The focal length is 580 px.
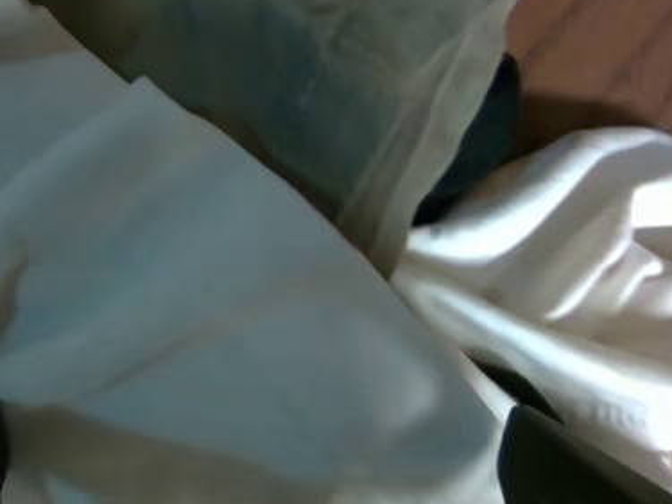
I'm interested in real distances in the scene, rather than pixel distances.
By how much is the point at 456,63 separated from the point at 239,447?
0.309 ft

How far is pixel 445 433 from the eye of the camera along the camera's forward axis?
0.111 meters

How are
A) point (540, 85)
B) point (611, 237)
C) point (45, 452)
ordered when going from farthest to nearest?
point (540, 85) > point (611, 237) > point (45, 452)

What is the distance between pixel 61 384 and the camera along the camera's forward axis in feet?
0.314

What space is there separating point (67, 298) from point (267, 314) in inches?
1.41

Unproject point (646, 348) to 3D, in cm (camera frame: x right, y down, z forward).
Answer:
(7.3, 2.3, 15.1)

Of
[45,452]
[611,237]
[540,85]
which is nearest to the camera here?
[45,452]

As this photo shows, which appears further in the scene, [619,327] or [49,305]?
[619,327]

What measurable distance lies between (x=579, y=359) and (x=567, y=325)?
0.011 meters

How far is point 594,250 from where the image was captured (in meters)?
0.151

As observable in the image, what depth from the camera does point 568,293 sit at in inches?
5.77

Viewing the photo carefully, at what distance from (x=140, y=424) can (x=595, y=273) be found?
11.1cm

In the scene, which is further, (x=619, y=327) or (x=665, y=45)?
(x=665, y=45)

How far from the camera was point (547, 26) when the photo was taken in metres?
0.170

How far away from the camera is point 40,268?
0.317 ft

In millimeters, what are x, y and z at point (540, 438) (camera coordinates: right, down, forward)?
(30, 28, 91)

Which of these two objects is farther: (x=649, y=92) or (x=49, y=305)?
(x=649, y=92)

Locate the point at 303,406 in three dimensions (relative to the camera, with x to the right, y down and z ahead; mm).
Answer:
(-6, 28, 106)

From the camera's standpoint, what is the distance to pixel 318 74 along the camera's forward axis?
140 mm

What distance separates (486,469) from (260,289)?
53mm

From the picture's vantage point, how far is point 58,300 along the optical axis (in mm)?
97

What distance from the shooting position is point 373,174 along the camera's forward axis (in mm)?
136

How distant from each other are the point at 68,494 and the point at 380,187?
89 millimetres
